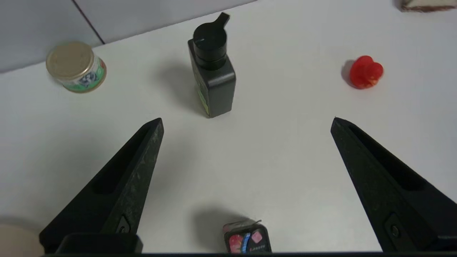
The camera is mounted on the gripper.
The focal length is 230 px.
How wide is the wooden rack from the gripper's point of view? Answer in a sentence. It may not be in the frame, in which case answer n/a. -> n/a
